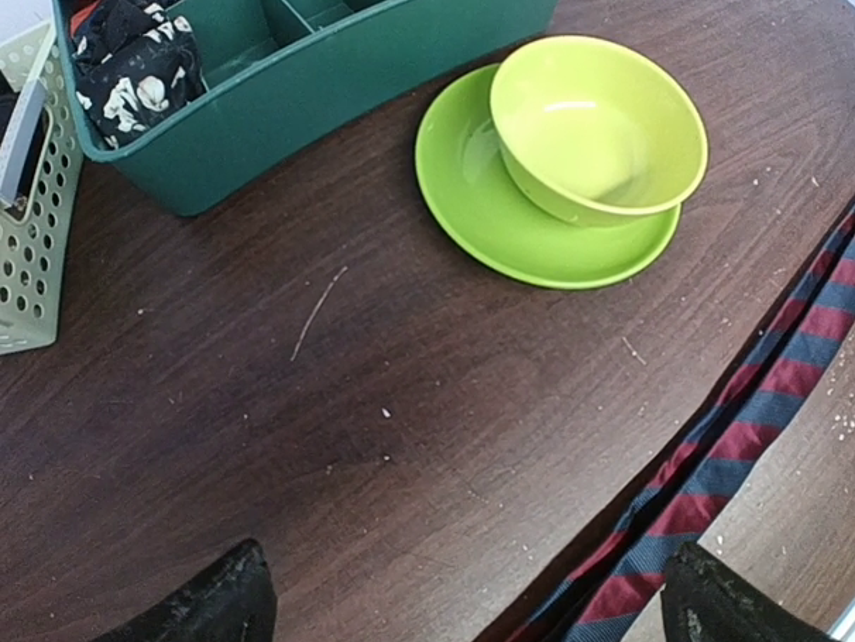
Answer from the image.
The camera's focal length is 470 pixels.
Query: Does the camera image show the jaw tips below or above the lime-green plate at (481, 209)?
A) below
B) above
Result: A) below
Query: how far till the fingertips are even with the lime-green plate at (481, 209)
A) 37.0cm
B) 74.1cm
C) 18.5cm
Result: C) 18.5cm
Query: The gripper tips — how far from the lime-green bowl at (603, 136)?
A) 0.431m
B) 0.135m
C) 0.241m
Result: C) 0.241m
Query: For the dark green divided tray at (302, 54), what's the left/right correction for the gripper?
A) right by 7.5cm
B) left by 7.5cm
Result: B) left by 7.5cm
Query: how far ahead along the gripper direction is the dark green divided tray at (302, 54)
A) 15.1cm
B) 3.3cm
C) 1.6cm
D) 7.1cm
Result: A) 15.1cm
